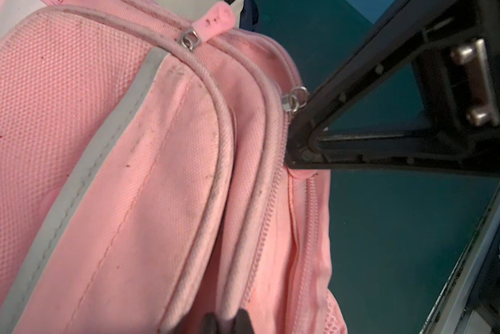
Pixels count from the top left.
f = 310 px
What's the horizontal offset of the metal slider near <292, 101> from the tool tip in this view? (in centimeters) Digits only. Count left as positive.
-2.7
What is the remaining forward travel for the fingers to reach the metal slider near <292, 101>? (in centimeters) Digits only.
5.6
